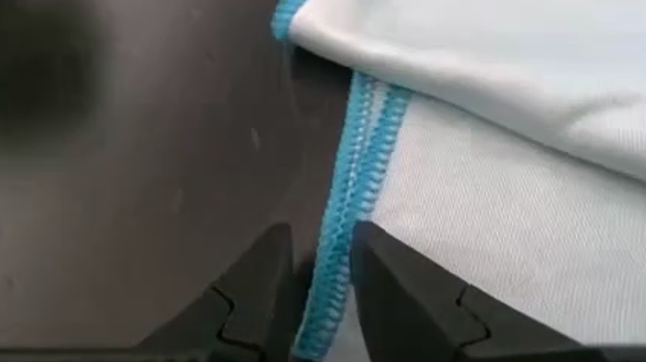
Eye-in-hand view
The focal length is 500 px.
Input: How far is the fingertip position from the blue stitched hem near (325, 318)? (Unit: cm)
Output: Roughly 1.5cm
